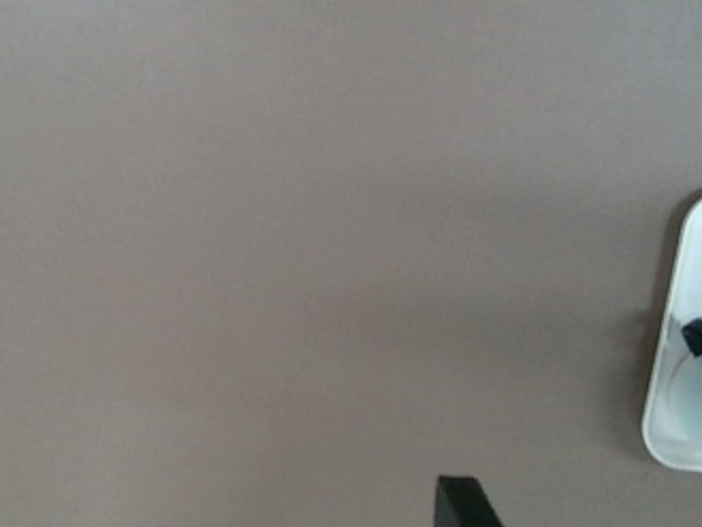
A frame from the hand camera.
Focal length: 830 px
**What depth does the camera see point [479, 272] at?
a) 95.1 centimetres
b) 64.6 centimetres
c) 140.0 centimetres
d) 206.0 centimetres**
b

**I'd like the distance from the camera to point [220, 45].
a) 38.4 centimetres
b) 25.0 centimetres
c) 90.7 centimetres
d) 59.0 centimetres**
d

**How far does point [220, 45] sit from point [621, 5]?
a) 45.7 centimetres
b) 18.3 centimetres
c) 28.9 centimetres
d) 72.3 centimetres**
c

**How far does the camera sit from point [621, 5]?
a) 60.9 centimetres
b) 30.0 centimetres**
a

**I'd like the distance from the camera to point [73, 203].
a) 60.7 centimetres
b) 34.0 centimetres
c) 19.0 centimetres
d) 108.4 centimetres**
a

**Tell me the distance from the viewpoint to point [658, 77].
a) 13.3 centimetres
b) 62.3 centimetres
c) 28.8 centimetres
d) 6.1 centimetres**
b

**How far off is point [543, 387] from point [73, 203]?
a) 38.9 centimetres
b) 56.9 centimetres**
a

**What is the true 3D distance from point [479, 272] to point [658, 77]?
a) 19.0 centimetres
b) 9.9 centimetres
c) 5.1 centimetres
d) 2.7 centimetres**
a

